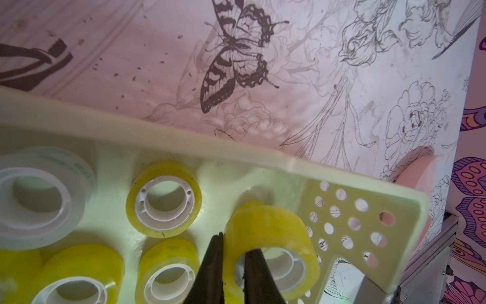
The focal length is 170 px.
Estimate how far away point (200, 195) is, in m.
0.116
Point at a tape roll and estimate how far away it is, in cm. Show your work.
Position in the image: (159, 224)
Edge pixels: (133, 183), (196, 216)
Size in pixels = √((196 − 133)² + (216 − 183)²) = 71 px
Real size ≈ 4.4 cm
Distance from the camera = focal length × real size ÷ size in pixels = 170 × 4.4 ÷ 71 = 10.5 cm
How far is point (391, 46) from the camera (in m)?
0.172
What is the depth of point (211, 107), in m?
0.120
